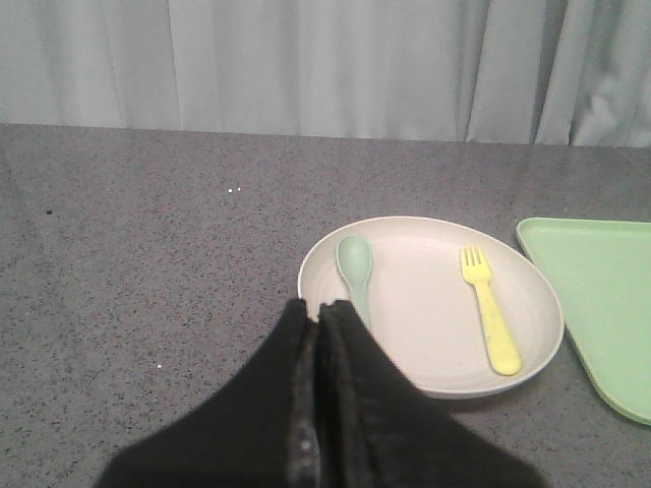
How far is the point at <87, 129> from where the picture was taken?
about 76.7 centimeters
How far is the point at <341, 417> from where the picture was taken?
about 8.4 centimeters
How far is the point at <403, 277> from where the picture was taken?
about 48.5 centimeters
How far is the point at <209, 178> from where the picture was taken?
about 64.9 centimeters
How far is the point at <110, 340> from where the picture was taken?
about 41.0 centimeters
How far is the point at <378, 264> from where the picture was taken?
about 49.5 centimeters
